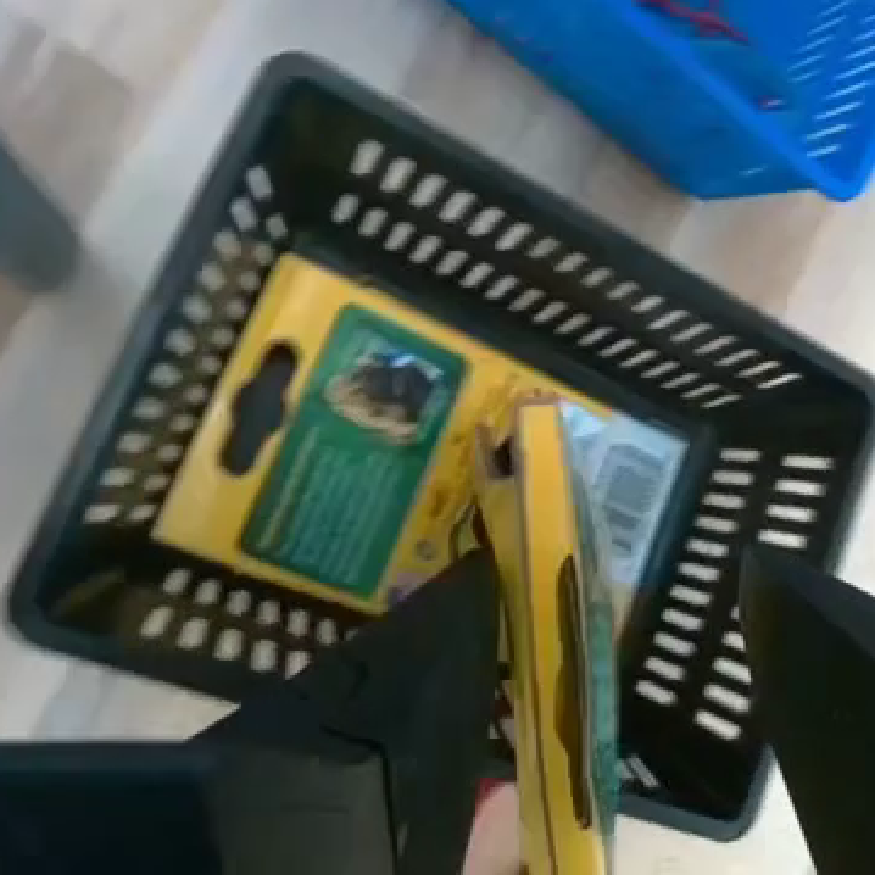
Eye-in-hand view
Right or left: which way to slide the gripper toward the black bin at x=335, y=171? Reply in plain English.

Left for the black bin at x=335, y=171.

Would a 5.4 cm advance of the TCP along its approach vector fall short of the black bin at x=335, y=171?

yes

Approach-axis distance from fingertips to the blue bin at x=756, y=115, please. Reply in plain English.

Close to 9.3 cm.

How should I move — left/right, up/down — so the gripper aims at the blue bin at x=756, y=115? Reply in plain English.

Move 3.4 cm right and 6.4 cm up to align with the blue bin at x=756, y=115.

